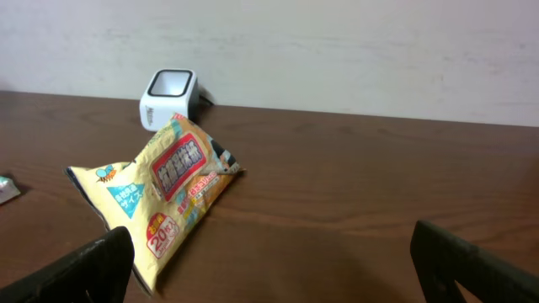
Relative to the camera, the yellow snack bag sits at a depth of 25.5 cm.
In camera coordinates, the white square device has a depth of 50.3 cm.
